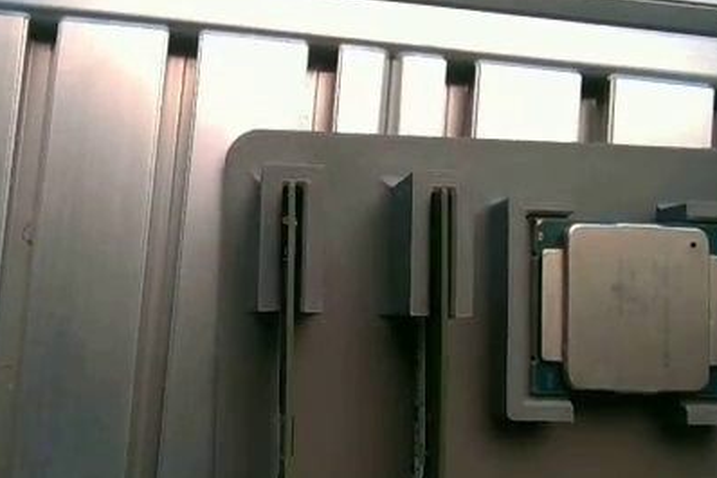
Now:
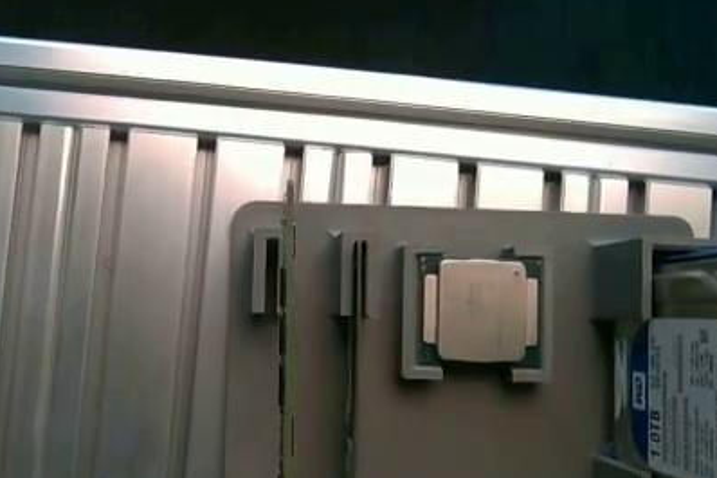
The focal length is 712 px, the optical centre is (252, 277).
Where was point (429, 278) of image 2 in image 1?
[550, 254]
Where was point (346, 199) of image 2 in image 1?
[406, 129]
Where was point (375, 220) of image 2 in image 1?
[459, 161]
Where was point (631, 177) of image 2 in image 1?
out of view
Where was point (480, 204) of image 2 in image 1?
[616, 139]
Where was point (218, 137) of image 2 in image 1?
[203, 32]
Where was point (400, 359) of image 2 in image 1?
[503, 388]
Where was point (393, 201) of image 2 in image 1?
[481, 132]
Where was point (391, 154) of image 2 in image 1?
[477, 60]
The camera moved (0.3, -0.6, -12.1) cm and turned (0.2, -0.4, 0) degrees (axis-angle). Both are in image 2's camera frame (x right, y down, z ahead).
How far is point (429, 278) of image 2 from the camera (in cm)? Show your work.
In image 1: (550, 254)
Lens distortion: small
With the camera's turn undone = (550, 254) rotated by (-0.2, 0.4, 0) degrees = (556, 256)
Disparity in x = 556 − 429 = 127 px
Pixels from centre = 556 − 252 = 304 px
Depth = (focal length × move right − pixels from centre × move ahead) ÷ disparity = (712 × 0.3 − 304 × (-12.1)) ÷ 127 = (213.6 − (-3678.4)) ÷ 127 = 3892 ÷ 127 = 30.6 cm
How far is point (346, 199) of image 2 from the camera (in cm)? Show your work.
In image 1: (406, 129)
Lens distortion: small
With the camera's turn undone = (406, 129) rotated by (-0.2, 0.4, 0) degrees = (411, 131)
Disparity in y = 131 − 199 = -68 px
Pixels from centre = 131 − 277 = -146 px
Depth = (focal length × move down − pixels from centre × move ahead) ÷ disparity = (712 × (-0.6) − (-146) × (-12.1)) ÷ (-68) = (-427.2 − 1766.6) ÷ (-68) = -2193.8 ÷ (-68) = 32.3 cm
